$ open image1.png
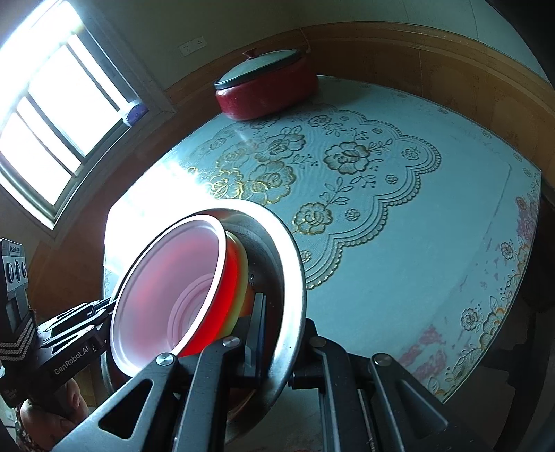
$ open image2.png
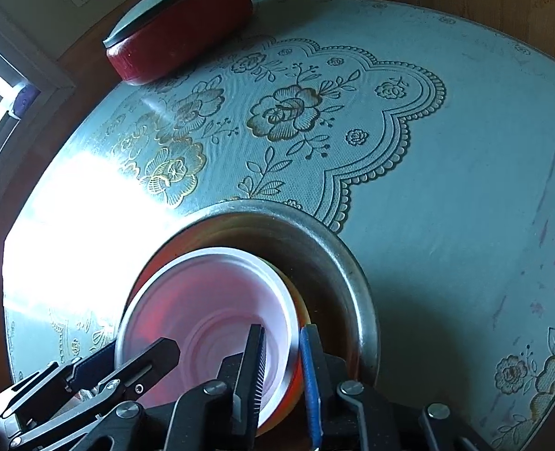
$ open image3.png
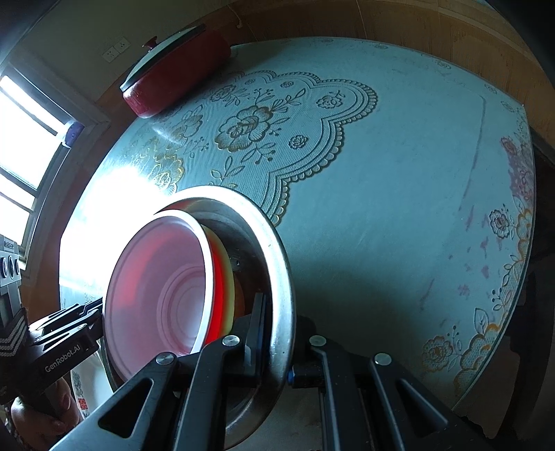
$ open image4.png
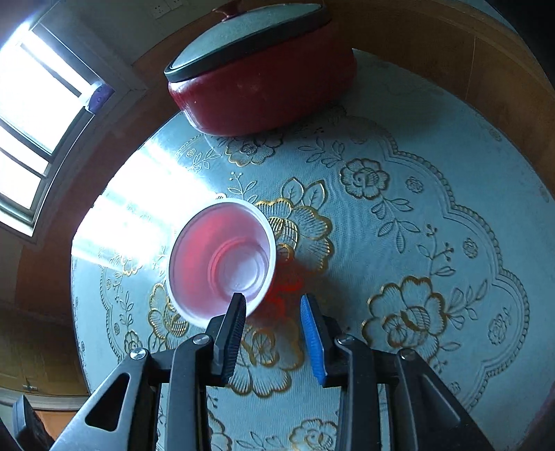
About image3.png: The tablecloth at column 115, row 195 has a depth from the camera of 36 cm.
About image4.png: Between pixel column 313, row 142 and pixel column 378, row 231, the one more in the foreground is pixel column 378, row 231.
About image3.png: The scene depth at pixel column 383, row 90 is 19 cm.
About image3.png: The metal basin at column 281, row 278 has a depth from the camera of 9 cm.
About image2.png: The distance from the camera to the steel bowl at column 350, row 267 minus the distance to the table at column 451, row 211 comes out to -5 cm.
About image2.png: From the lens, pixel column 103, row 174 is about 40 cm away.
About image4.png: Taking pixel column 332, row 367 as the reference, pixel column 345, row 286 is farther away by 12 cm.
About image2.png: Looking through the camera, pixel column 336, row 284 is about 14 cm away.
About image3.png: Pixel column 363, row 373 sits 6 cm from the camera.
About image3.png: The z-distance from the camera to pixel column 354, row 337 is 13 cm.
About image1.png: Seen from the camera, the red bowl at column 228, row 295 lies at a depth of 10 cm.
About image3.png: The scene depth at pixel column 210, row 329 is 9 cm.
